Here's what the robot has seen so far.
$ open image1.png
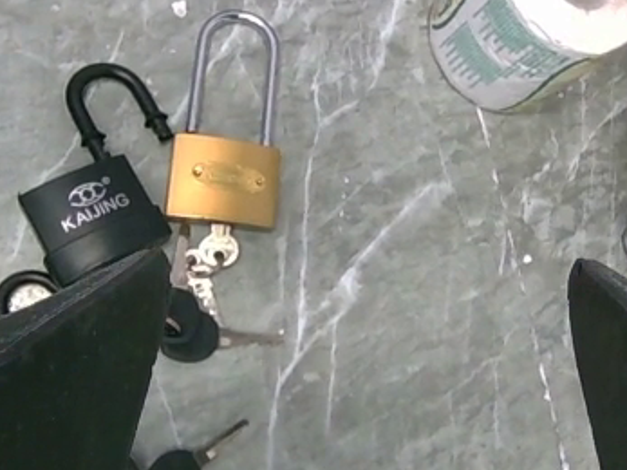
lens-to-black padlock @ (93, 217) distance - 34 centimetres
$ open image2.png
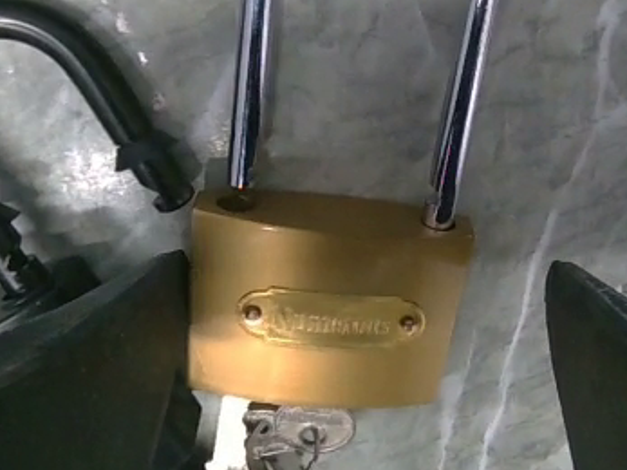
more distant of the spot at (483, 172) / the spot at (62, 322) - the spot at (483, 172)
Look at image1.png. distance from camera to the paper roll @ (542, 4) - 36 centimetres
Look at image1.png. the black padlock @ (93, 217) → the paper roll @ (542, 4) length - 25 centimetres
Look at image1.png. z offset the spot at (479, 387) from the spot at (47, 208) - 8 centimetres
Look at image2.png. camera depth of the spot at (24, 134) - 15 centimetres
